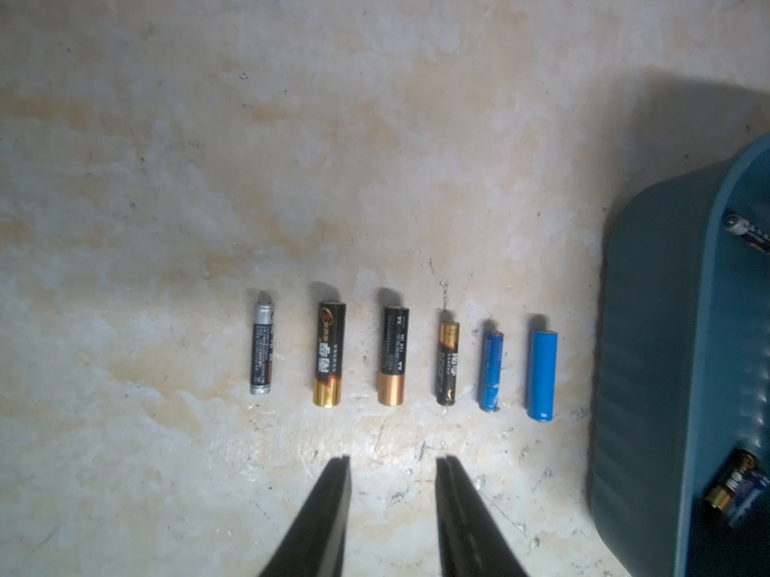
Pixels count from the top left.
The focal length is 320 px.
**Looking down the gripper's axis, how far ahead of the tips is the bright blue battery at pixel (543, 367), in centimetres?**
approx. 8.2 centimetres

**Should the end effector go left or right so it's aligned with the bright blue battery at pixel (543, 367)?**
right

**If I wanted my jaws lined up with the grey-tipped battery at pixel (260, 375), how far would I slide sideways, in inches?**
left by 2.7 inches

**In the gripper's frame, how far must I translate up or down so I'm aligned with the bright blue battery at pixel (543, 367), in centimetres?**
down by 3.2 centimetres

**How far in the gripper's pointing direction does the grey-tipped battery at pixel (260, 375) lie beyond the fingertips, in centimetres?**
approx. 6.0 centimetres

